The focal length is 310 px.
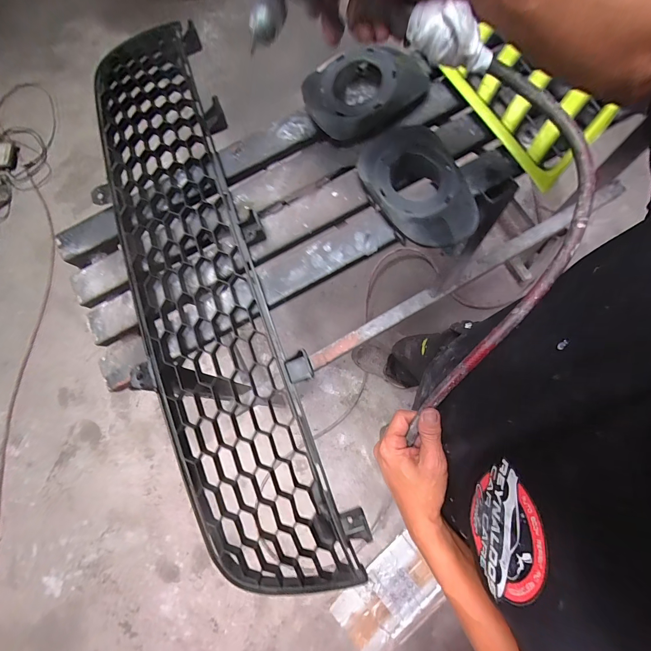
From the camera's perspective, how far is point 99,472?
1.299m

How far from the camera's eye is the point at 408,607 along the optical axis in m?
1.116

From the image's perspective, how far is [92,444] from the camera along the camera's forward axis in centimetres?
131.4

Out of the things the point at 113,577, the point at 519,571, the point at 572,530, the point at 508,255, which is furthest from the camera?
the point at 113,577

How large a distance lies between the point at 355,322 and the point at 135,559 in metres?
1.300

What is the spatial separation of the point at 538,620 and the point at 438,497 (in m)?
0.145

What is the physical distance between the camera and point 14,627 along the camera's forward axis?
1.231 m

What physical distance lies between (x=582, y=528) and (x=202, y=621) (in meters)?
1.586

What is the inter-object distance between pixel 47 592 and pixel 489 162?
6.636 feet

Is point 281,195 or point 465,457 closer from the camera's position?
point 465,457

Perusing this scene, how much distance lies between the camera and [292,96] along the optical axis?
3.429 feet

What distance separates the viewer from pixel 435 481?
12.53 inches

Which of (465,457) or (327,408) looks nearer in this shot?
(465,457)

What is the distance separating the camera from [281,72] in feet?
3.099

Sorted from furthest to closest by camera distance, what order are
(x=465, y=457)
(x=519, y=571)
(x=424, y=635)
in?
1. (x=424, y=635)
2. (x=465, y=457)
3. (x=519, y=571)

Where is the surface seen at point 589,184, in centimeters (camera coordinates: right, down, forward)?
(24.0, -12.8, 28.4)

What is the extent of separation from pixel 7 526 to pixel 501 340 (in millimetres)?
2018

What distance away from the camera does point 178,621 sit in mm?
1187

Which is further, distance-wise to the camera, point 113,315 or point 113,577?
point 113,577

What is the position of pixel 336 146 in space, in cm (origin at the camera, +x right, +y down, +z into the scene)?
(1.7, -27.1, 47.1)

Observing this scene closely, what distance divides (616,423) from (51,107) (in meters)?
2.388

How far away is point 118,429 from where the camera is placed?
1333 mm

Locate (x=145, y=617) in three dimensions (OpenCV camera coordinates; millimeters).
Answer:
(-689, 1118, 1194)
